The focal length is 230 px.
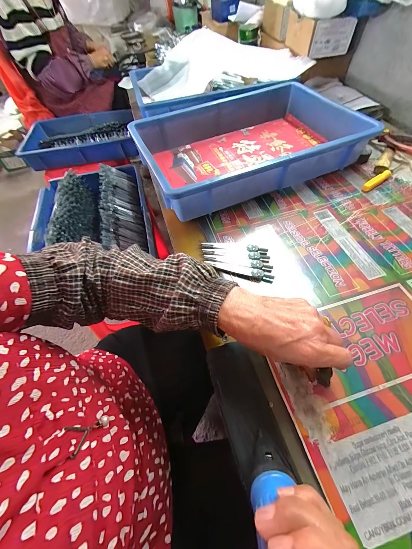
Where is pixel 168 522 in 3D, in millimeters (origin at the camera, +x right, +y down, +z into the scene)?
(-48, 311, 286)

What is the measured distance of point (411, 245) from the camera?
1.197ft

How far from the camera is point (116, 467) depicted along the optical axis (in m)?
0.237

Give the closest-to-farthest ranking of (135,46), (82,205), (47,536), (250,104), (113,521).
(47,536), (113,521), (250,104), (82,205), (135,46)

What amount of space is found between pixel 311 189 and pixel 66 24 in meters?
1.419

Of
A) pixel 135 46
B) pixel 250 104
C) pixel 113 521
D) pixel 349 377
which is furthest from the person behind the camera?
pixel 135 46

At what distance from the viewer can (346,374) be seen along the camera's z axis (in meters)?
0.267

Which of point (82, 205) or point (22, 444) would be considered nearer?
point (22, 444)

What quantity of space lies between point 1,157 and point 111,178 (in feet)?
5.803

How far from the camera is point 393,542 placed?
0.191 metres

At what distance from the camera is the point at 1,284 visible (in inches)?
8.34

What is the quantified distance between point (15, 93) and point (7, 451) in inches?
58.62

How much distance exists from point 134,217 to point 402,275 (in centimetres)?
58.2

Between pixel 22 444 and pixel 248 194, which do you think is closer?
pixel 22 444

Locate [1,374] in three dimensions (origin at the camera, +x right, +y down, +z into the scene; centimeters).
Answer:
(-17.4, 8.5, 19.3)

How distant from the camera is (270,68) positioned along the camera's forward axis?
28.61 inches

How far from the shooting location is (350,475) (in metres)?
0.217

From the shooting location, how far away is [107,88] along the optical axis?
110.4cm

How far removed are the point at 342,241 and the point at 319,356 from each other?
25.0cm

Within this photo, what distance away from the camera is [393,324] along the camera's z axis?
295 mm

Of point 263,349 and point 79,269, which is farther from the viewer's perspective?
point 79,269

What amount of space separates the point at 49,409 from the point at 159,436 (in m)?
0.172

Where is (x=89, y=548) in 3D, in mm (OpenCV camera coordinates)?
(-90, 213, 177)
